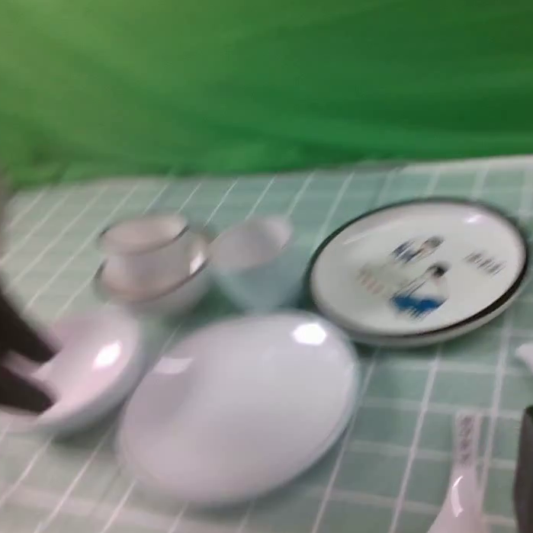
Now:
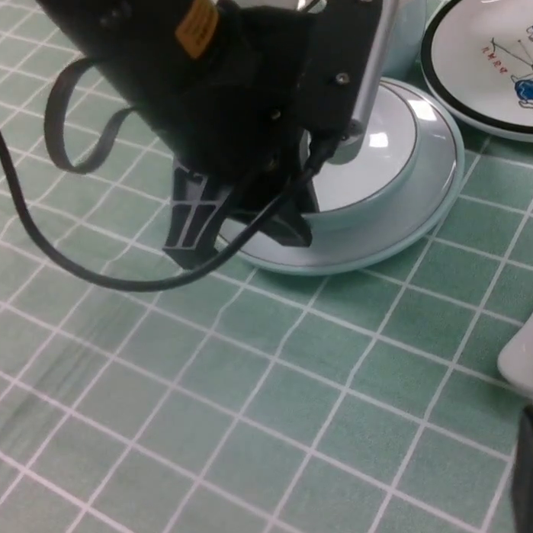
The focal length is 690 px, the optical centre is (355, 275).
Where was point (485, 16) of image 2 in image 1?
[353, 250]
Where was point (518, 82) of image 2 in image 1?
[391, 299]
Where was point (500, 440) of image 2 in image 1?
out of view
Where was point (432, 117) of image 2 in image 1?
[324, 340]
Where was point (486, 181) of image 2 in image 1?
[382, 387]
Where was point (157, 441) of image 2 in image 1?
out of view
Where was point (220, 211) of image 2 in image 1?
moved
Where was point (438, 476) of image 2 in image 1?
out of view
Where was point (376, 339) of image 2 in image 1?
out of view
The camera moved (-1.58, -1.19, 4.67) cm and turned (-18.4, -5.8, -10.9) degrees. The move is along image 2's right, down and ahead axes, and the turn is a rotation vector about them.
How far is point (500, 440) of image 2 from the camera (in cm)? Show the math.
Same point in image 1: out of view, so can't triangulate
Depth by eye ≈ 35.9 cm
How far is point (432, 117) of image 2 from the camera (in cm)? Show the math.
Same point in image 1: (324, 340)
Lens distortion: small
With the camera's turn undone = (324, 340) rotated by (18.4, 5.8, 10.9) degrees = (404, 116)
Disparity in x = 404 − 432 = -28 px
Pixels from centre = 404 − 355 = 49 px
Depth = (focal length × move right − pixels from centre × move ahead) / disparity = (690 × (-1.58) − 49 × 4.67) / (-28) = (-1090.2 − 228.83) / (-28) = -1319.03 / (-28) = 47.1 cm
